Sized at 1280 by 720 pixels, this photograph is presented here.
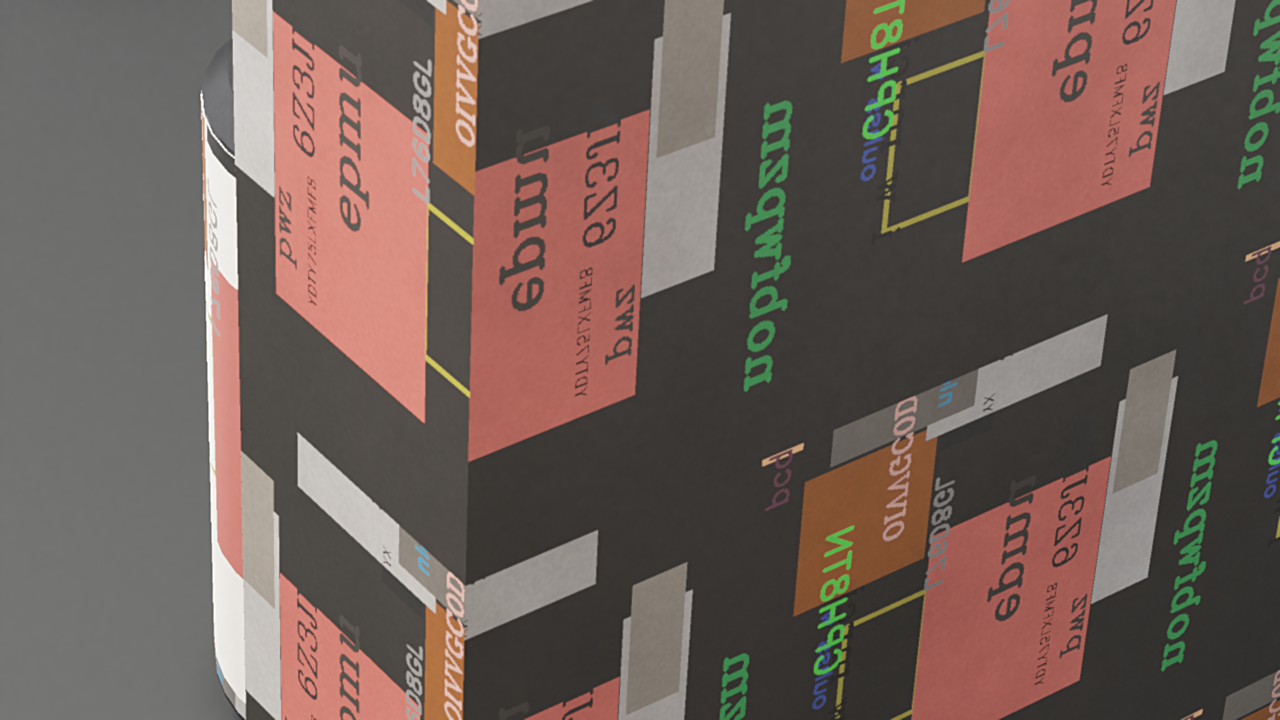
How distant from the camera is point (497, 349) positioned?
0.469 m

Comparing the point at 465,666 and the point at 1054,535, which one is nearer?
the point at 465,666

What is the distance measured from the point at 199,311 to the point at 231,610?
0.127 metres

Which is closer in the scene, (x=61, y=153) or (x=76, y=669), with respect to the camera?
(x=76, y=669)

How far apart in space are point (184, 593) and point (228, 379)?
8.3 cm

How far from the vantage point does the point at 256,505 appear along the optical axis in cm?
52.9

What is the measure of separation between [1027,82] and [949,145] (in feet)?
0.045

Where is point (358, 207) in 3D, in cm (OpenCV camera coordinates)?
(-3.5, -1.9, 47.8)

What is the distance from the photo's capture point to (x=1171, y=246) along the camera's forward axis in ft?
1.784

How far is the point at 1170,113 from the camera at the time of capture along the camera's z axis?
52.8cm

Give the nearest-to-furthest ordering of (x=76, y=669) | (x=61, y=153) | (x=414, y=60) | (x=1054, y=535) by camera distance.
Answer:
(x=414, y=60) → (x=1054, y=535) → (x=76, y=669) → (x=61, y=153)

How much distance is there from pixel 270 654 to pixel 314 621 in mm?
18

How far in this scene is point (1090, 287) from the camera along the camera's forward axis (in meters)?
0.537

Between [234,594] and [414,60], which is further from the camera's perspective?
[234,594]

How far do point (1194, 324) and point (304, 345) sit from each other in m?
0.134

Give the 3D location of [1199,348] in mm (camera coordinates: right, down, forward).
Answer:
(81, -2, 560)

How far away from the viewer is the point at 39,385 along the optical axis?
740 millimetres

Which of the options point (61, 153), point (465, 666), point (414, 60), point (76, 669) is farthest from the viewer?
point (61, 153)

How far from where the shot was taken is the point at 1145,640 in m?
0.590

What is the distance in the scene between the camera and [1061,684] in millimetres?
582

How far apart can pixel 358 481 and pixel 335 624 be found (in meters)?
0.028

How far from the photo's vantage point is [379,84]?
0.463 m

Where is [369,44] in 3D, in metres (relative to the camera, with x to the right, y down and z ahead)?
(-0.032, -0.037, 0.462)
